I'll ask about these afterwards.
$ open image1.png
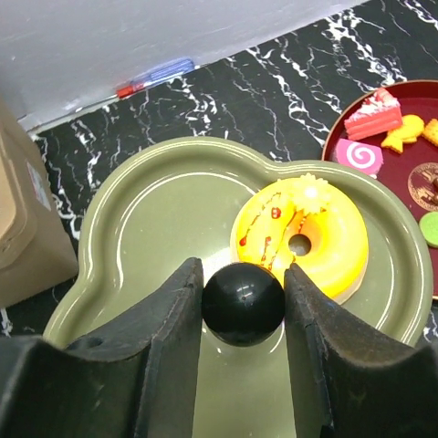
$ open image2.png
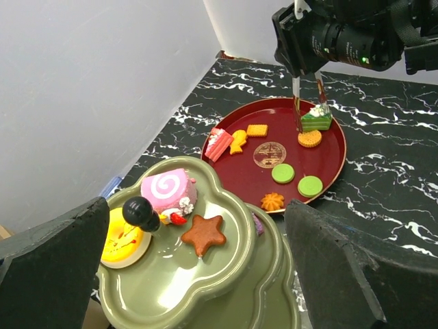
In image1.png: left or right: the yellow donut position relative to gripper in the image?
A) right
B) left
A
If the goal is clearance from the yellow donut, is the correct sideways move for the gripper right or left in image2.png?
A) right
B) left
A
